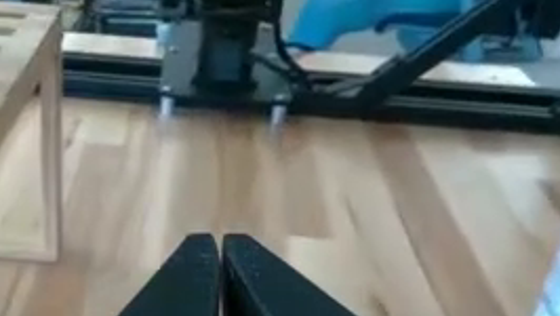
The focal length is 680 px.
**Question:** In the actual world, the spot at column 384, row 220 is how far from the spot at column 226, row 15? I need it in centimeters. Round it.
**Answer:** 24 cm

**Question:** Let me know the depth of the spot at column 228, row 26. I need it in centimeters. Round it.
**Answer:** 65 cm

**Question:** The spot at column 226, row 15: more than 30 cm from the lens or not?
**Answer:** yep

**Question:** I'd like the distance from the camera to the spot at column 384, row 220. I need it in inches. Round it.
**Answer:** 21 in

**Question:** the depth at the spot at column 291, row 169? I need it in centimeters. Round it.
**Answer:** 59 cm

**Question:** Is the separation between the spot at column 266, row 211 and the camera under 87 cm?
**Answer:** yep

